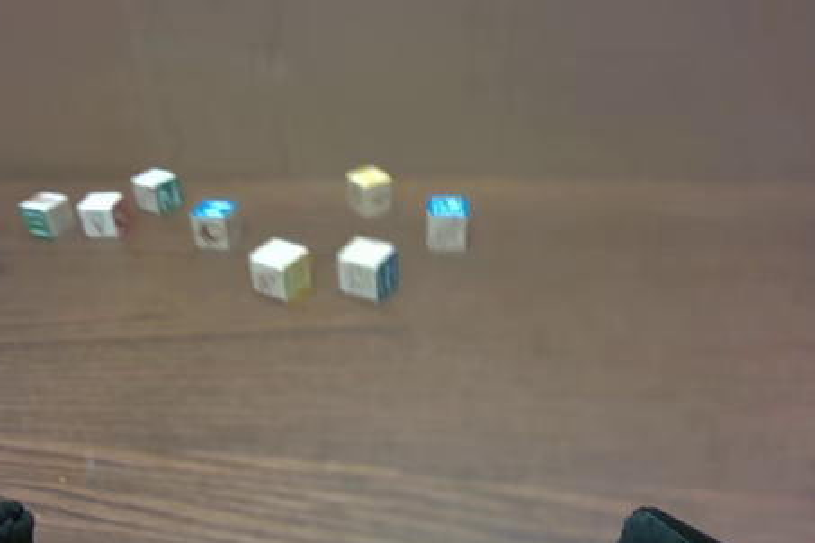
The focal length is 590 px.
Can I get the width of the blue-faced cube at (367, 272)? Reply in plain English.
My estimate is 4.2 cm.

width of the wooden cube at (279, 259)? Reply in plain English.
It measures about 4.2 cm.

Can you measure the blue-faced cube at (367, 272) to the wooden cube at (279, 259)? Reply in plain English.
Just about 6.2 cm.

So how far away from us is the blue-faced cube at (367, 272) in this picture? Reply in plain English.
It's 39.9 cm away.

